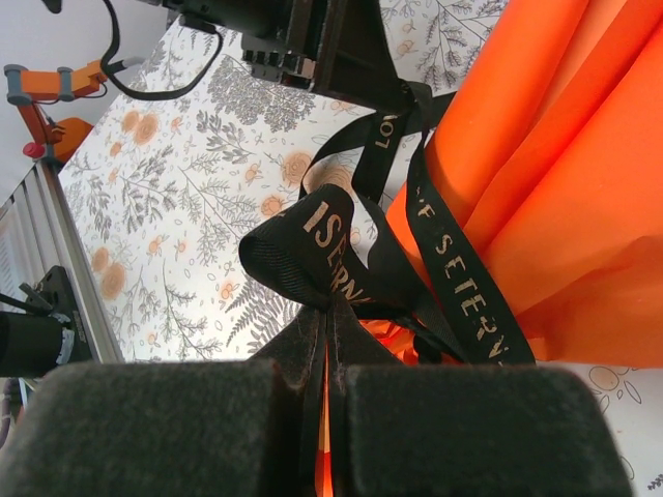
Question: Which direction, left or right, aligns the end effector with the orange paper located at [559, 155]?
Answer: right

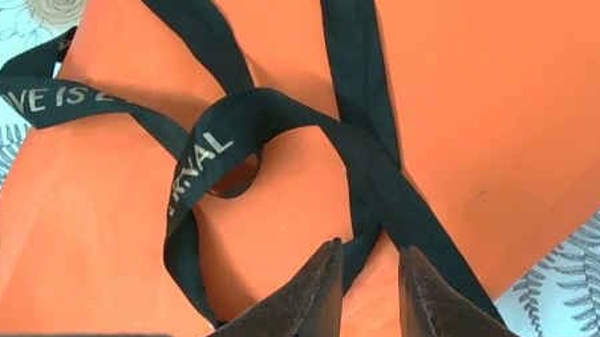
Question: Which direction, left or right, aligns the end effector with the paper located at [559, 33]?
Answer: right

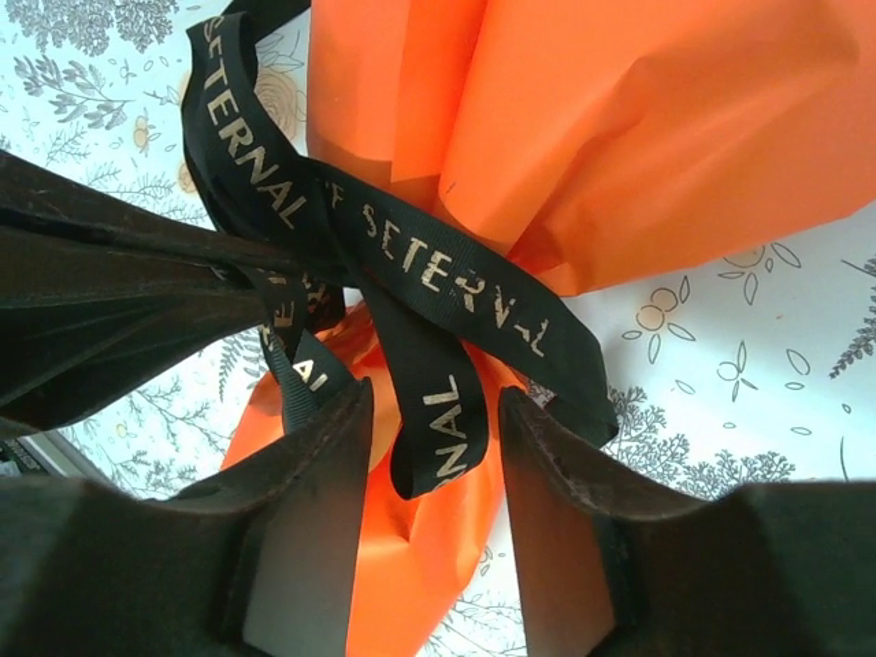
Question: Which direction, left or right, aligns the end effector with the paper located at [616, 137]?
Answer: right

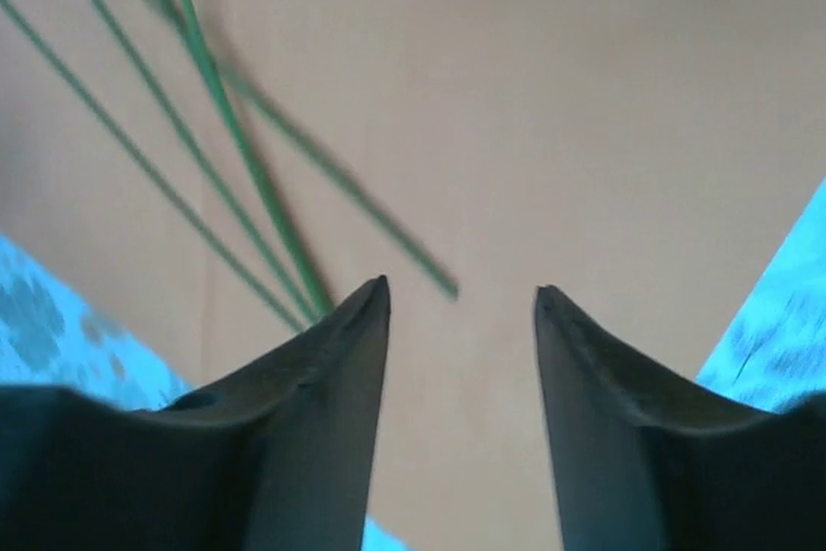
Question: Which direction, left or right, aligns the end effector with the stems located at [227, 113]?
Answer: left

